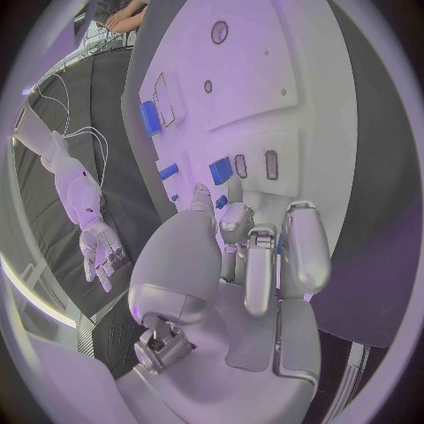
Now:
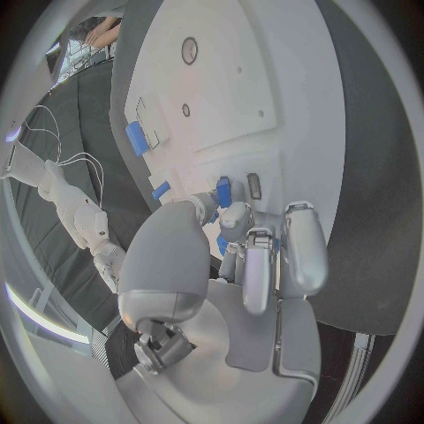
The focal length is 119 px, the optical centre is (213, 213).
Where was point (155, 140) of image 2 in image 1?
[171, 116]
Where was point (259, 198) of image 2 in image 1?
[275, 178]
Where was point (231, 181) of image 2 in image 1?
[247, 160]
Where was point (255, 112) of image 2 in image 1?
[278, 90]
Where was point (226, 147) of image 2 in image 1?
[245, 126]
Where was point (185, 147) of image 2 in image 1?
[200, 126]
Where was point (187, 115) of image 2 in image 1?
[209, 91]
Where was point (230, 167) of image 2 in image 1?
[247, 145]
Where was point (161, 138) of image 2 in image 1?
[177, 115]
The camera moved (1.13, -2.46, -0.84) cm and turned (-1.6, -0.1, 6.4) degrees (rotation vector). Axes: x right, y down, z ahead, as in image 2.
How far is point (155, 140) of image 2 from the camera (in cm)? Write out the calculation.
In image 1: (171, 116)
Lens distortion: too large to triangulate
Estimated depth ≈ 15.8 cm
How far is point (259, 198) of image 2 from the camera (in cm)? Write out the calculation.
In image 1: (275, 178)
Lens distortion: too large to triangulate
Estimated depth ≈ 11.4 cm
